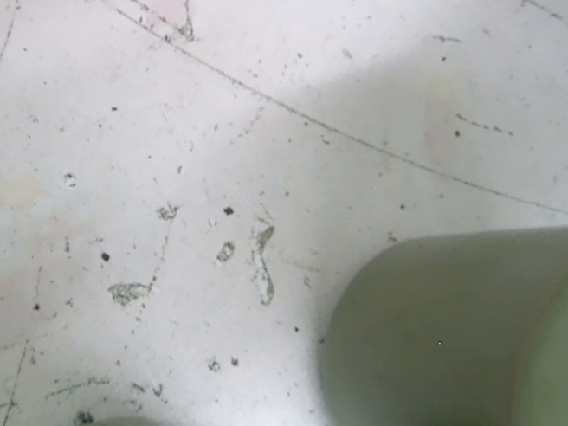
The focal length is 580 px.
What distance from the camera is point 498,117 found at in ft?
0.71

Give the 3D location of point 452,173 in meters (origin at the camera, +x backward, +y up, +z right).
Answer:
(-0.209, 0.012, 0.051)

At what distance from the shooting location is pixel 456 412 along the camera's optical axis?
0.433ft

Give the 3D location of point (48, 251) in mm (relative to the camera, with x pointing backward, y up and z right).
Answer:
(-152, -10, -65)

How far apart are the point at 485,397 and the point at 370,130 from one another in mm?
94

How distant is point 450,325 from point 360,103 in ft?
0.26

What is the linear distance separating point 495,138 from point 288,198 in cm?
7.7

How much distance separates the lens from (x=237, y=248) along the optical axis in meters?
0.18

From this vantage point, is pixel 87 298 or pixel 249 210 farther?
pixel 249 210

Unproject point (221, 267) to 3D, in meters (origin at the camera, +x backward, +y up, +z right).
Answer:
(-0.174, -0.015, -0.020)

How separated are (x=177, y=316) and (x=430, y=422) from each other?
0.07 meters

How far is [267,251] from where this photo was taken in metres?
0.18

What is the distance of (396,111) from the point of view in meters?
0.20

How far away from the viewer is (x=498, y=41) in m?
0.22

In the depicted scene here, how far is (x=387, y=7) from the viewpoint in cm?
20.3

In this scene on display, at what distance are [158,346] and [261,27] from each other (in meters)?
0.10

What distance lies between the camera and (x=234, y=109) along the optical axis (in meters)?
0.18

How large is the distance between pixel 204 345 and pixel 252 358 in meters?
0.01

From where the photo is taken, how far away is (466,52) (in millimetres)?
215
